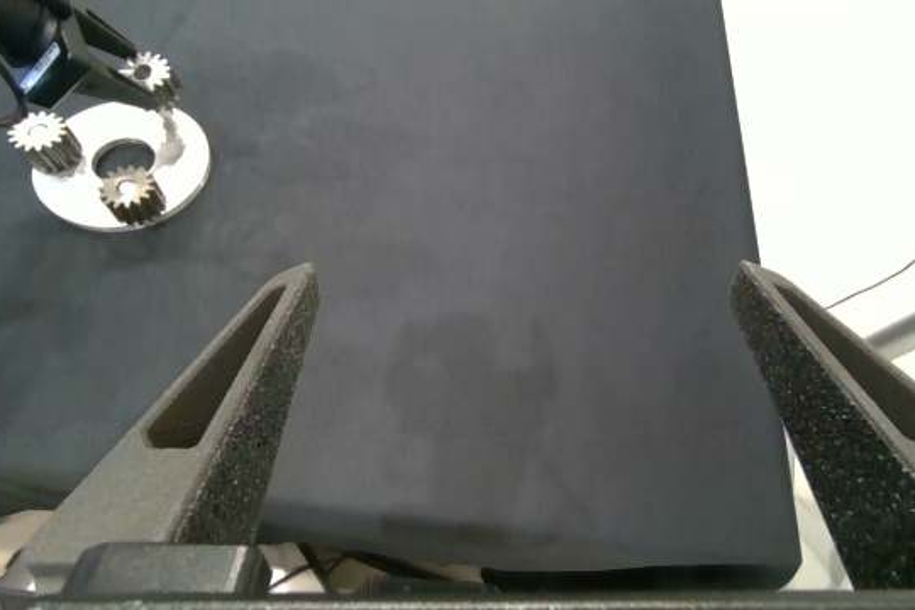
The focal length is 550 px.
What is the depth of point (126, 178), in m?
0.430
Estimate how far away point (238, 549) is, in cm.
6.2
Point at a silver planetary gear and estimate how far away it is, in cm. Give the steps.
Pixel: (39, 136)
Edges: (29, 159), (67, 127)
Size in the image = sqrt((67 - 29)^2 + (159 - 127)^2) = 50 px
Real size: about 3.7 cm
Distance = focal length * real size / size in the image = 550 * 3.7 / 50 = 40.7 cm
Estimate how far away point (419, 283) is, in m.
0.460
